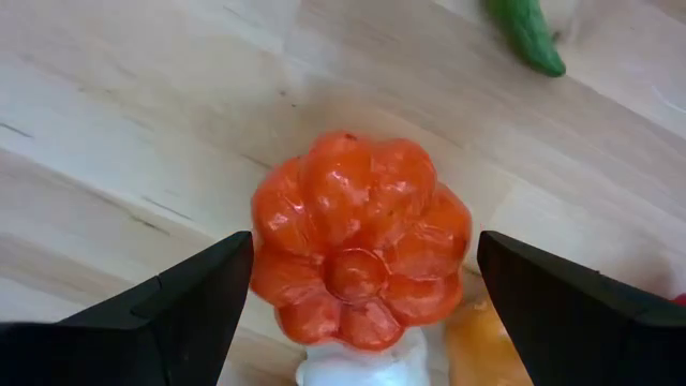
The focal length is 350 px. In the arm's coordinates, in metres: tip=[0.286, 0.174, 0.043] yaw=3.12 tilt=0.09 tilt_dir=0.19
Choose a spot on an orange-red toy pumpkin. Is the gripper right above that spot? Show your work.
Orange-red toy pumpkin: pixel (359, 252)
Spot straight below the gripper: (374, 249)
Gap right in the image: about -0.004 m
Gap up in the image: about 0.003 m
Image right, in the arm's axes = (cos(yaw), sin(yaw)) = (cos(3.12), sin(3.12)) = (-1.000, 0.022)
Image up, in the arm's axes = (-sin(yaw), cos(yaw)) = (-0.022, -1.000)
Move = gap right * image right + gap up * image up = -0.004 * (-1.000, 0.022) + 0.003 * (-0.022, -1.000) = (0.004, -0.003) m
Target = tip + move = (0.286, 0.174) + (0.004, -0.003) = (0.290, 0.171) m
Length of the move = sqrt(0.004^2 + (-0.003)^2) = 0.005 m
Lined up (within 0.02 m)? 0.005 < 0.02, so yes
